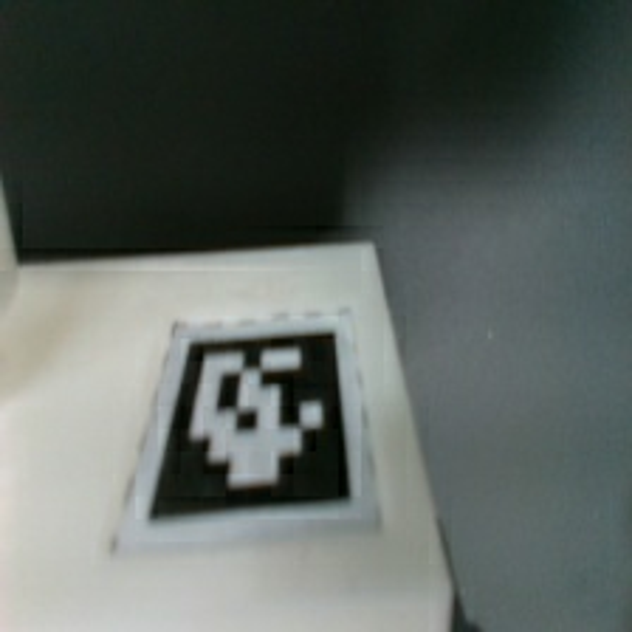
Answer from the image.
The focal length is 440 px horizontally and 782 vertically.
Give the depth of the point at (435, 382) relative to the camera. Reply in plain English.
The camera is separated from the point at (435, 382) by 0.10 meters.
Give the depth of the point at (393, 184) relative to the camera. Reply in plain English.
The camera is separated from the point at (393, 184) by 0.09 meters.
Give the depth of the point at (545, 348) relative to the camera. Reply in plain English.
The camera is separated from the point at (545, 348) by 0.10 meters.
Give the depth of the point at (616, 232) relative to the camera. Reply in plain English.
The camera is separated from the point at (616, 232) by 0.09 meters.
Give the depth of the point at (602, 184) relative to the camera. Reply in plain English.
The camera is separated from the point at (602, 184) by 0.09 meters.
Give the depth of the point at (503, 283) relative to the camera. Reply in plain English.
The camera is separated from the point at (503, 283) by 0.09 meters.
